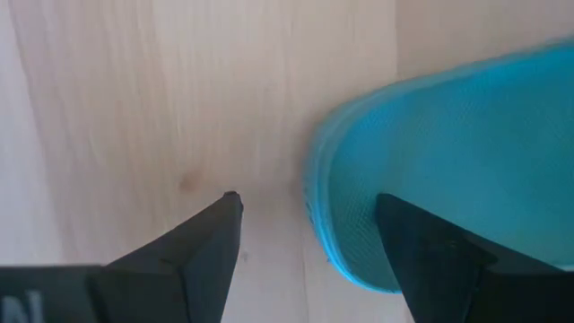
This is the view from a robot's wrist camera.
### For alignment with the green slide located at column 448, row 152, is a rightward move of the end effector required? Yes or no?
yes

